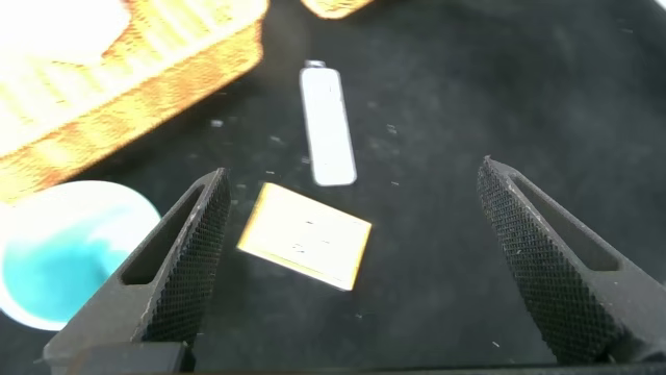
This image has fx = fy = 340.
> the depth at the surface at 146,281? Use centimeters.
around 7.8 centimeters
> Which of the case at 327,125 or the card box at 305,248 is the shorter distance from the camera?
the card box
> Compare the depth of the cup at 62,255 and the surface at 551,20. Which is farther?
the surface at 551,20
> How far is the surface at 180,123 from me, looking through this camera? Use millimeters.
around 309 millimeters
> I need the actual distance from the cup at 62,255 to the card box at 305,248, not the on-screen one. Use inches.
around 6.6 inches
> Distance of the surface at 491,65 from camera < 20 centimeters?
no
